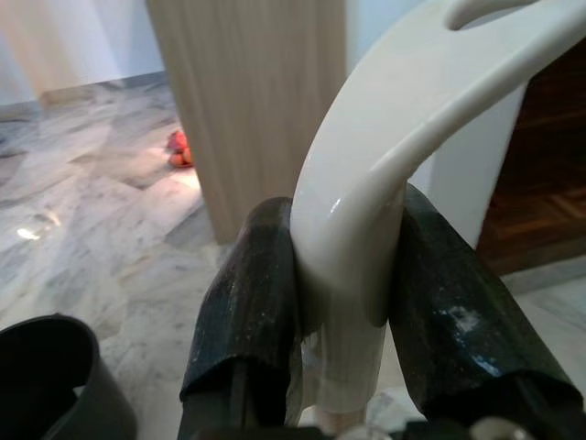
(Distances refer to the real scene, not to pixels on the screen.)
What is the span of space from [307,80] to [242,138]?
0.756 ft

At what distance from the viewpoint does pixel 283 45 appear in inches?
34.85

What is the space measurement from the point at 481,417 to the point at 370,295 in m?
0.047

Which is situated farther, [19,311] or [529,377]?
[19,311]

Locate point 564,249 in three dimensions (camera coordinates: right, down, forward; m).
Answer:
(0.627, 0.082, 0.856)

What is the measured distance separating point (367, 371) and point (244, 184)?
3.367ft

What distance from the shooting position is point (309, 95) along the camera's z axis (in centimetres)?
97.0

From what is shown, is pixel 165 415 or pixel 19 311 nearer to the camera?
pixel 165 415

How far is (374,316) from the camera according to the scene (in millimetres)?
77

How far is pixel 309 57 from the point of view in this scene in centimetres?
91.0

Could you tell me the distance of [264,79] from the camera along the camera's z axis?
924 mm

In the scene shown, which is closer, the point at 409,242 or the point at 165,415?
the point at 409,242

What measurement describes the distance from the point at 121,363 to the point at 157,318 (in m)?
0.140

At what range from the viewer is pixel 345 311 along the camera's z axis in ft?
0.231

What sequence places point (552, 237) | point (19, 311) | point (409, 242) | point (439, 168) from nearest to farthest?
point (409, 242), point (439, 168), point (552, 237), point (19, 311)

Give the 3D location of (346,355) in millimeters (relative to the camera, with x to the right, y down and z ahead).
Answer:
(12, 31, 83)

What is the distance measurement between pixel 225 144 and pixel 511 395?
98.7cm

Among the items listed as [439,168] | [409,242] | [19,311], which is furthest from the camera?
[19,311]

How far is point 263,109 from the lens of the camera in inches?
38.20

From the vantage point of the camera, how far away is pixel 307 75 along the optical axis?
93.7 centimetres

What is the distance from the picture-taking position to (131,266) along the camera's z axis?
1195mm

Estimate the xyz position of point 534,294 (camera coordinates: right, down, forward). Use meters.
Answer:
(0.613, 0.204, 0.941)

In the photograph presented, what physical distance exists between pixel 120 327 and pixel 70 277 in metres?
0.321
